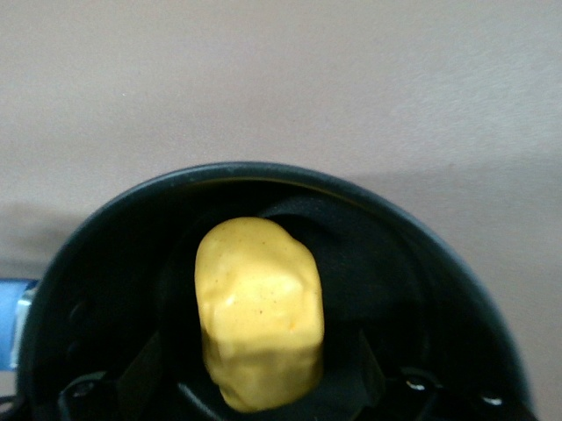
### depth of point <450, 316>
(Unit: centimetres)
The camera is 13.3 centimetres from point <450, 316>.

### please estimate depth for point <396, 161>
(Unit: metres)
Somewhere near 0.170 metres.

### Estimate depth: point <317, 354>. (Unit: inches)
Approximately 5.5 inches.

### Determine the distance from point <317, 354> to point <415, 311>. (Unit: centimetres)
About 5.9 centimetres, straight-line.

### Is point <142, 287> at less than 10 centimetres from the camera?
No.

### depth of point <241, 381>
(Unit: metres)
0.137 metres from the camera.

